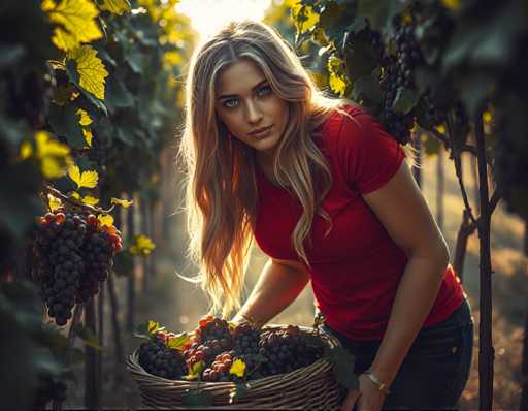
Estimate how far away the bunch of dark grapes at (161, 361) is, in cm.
210.7
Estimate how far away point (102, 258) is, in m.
2.135
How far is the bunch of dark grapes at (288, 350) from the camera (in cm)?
207.0
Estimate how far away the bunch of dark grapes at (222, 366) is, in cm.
198.6
